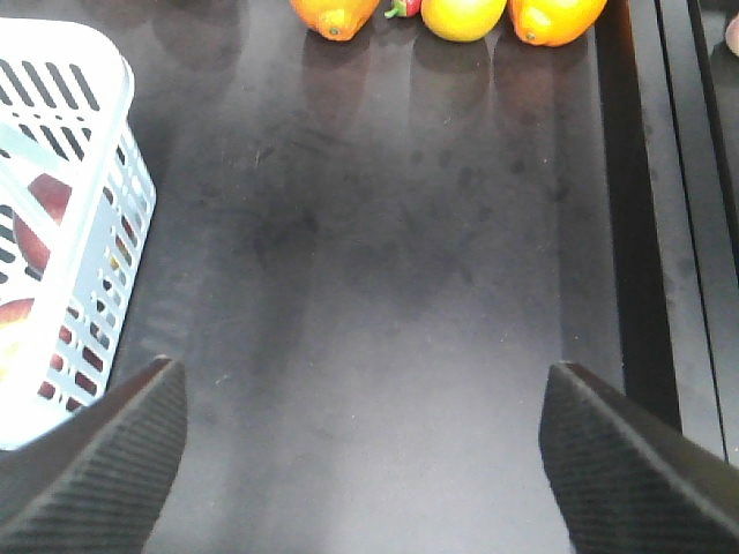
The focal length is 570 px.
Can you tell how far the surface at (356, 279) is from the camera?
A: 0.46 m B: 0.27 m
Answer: A
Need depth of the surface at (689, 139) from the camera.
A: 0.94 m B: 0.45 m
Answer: B
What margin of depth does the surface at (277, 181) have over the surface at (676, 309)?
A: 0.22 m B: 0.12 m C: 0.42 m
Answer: B
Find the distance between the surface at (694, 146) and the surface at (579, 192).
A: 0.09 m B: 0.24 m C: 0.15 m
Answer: A
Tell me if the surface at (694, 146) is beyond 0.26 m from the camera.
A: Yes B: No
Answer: A
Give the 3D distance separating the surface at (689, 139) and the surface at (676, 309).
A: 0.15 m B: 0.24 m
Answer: A
